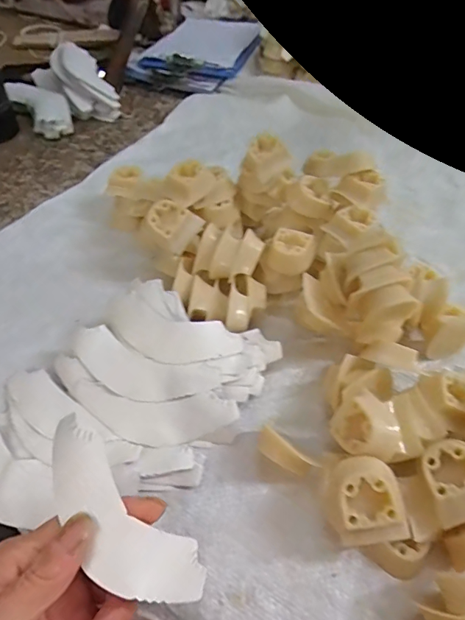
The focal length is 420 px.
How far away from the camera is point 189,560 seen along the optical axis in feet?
0.693

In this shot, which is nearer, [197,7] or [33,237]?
[33,237]

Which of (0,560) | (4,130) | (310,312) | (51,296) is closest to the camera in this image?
(0,560)

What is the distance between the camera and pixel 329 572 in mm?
261

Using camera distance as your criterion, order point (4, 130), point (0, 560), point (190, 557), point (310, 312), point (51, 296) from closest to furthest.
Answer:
point (0, 560)
point (190, 557)
point (310, 312)
point (51, 296)
point (4, 130)

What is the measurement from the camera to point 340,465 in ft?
0.845

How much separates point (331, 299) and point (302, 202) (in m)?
0.101

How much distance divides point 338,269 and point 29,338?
258 mm

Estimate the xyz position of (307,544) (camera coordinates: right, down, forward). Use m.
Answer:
(0.048, 0.149, 0.270)

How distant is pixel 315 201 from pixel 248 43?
467 mm

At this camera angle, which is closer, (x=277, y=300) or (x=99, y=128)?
(x=277, y=300)

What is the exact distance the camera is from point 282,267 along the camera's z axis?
1.157ft

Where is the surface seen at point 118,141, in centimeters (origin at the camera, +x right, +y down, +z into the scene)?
(-15.0, -22.2, 55.6)

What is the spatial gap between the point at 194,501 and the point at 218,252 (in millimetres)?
185

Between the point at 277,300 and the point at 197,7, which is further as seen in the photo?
the point at 197,7

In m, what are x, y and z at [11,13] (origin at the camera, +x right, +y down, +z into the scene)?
(-0.435, -0.583, 0.833)

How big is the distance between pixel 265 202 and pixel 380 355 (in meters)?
0.190

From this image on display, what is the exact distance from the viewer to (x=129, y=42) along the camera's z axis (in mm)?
655

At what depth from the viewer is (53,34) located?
725mm

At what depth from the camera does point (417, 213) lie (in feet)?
1.583

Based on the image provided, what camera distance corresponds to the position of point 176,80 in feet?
2.055

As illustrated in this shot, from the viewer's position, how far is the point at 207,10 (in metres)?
0.814

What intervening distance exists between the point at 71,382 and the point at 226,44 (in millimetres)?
625
